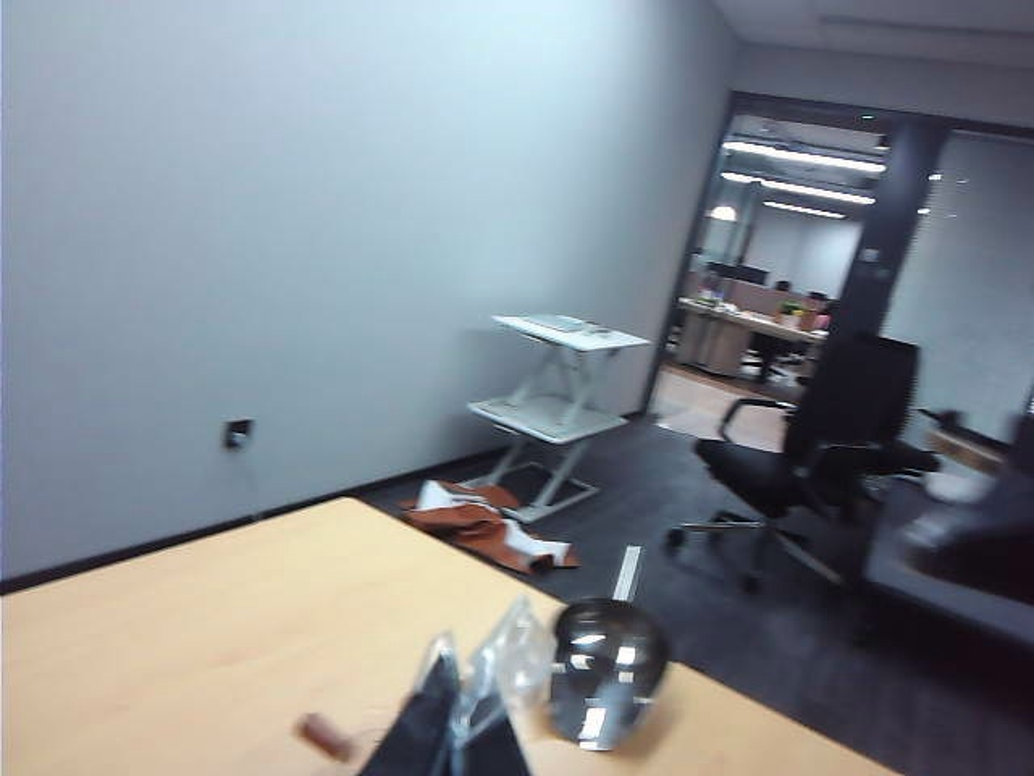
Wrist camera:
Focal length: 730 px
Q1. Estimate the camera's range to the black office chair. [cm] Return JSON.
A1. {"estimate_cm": 308.9}

